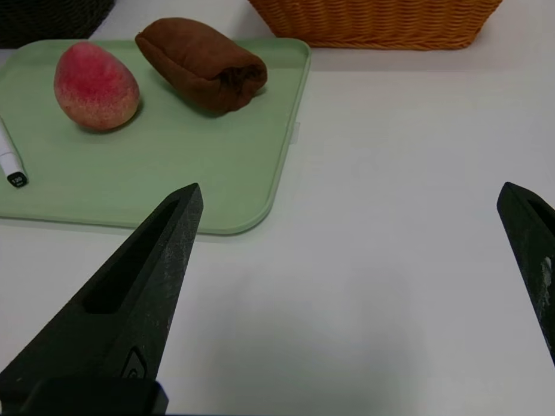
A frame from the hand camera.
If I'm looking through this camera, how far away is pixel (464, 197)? Approximately 29.4 cm
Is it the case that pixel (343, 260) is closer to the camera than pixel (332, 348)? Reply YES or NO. NO
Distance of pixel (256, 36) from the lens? Approximately 49.1 cm
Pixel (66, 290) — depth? Approximately 30.3 cm
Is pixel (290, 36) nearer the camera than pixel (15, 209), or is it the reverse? Pixel (15, 209)
